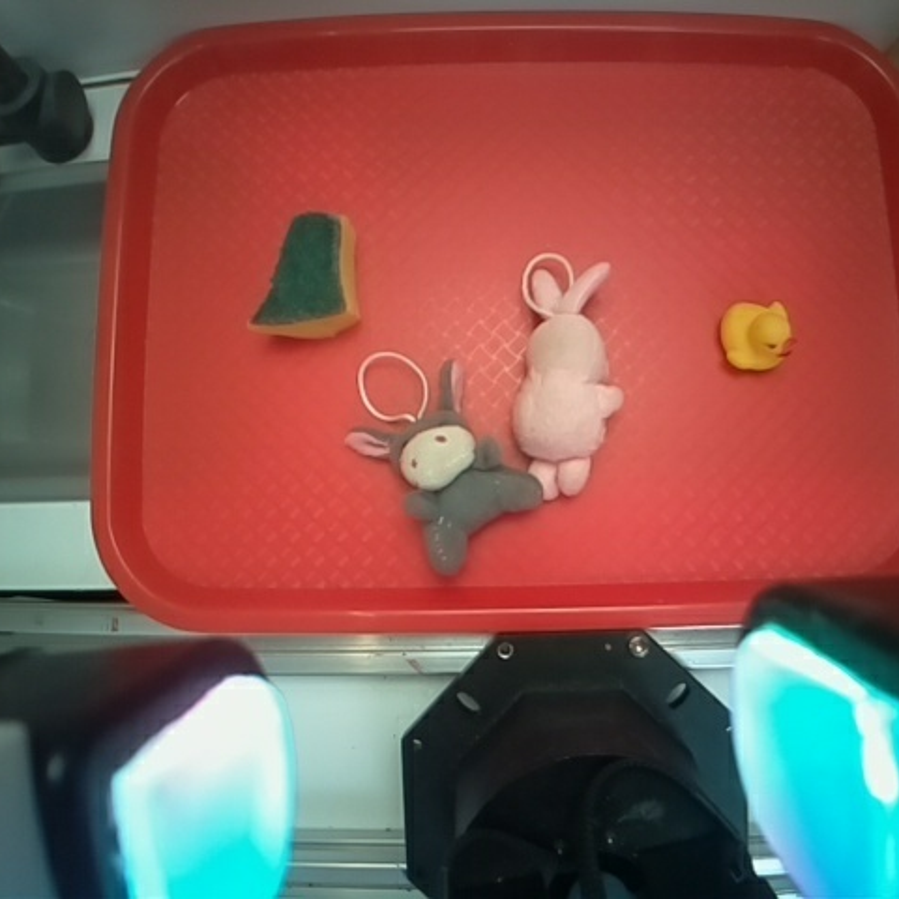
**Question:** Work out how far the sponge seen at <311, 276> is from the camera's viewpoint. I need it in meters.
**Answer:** It's about 0.266 m away.

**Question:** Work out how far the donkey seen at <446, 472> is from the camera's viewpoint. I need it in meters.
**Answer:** It's about 0.271 m away.

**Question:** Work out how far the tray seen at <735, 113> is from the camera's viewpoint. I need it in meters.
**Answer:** It's about 0.306 m away.

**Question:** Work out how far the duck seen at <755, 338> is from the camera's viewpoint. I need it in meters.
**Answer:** It's about 0.286 m away.

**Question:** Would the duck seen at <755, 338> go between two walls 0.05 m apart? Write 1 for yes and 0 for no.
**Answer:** 1

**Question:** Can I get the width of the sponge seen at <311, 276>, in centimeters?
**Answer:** 3.5 cm, roughly.

